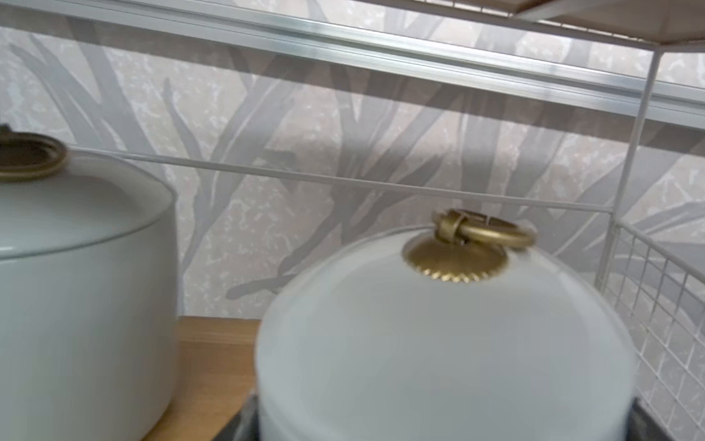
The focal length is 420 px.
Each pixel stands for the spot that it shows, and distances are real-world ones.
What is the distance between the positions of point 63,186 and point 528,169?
335 millimetres

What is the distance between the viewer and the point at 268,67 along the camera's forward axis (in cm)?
40.6

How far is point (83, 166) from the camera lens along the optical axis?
0.517 ft

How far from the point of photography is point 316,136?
41.4 centimetres

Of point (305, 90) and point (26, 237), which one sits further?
point (305, 90)

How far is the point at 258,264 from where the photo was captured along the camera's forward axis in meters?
0.473

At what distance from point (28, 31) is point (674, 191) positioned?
62.8 centimetres

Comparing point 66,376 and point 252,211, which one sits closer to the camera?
point 66,376

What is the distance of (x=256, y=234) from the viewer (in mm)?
464

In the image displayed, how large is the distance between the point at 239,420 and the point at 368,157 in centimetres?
32.9

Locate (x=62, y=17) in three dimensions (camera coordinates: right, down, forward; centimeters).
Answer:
(-26.8, -18.2, 44.6)

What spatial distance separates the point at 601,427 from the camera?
0.063m

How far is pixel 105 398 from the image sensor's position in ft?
0.492

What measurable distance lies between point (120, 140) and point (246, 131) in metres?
0.132

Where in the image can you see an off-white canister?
(446,380)

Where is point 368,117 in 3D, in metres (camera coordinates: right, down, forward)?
(0.017, -0.091, 0.395)

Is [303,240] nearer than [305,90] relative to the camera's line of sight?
No

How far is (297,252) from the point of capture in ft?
1.503
